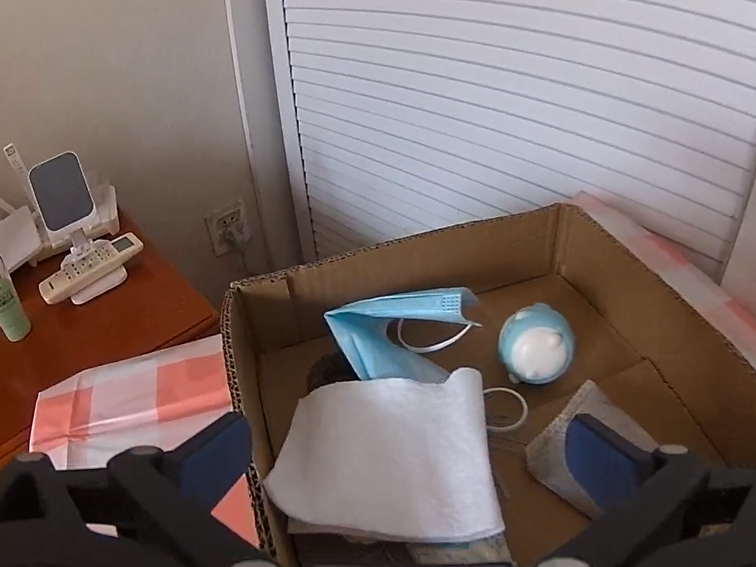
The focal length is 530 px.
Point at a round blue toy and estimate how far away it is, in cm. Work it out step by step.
Pixel: (538, 342)
Opposite edges: (517, 311), (556, 378)
Span in the image = √((556 - 517)² + (378 - 311)²) = 78 px
True span ≈ 4.6 cm
Depth = focal length · true span / span in the image = 530 · 4.6 / 78 = 31.3 cm
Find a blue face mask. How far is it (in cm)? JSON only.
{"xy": [357, 325], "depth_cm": 31.8}
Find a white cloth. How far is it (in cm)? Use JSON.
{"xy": [388, 460], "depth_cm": 25.0}
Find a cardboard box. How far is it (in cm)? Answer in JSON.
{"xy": [656, 357], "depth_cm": 31.8}
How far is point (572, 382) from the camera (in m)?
0.32
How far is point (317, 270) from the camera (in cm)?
33.3
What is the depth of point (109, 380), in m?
0.35
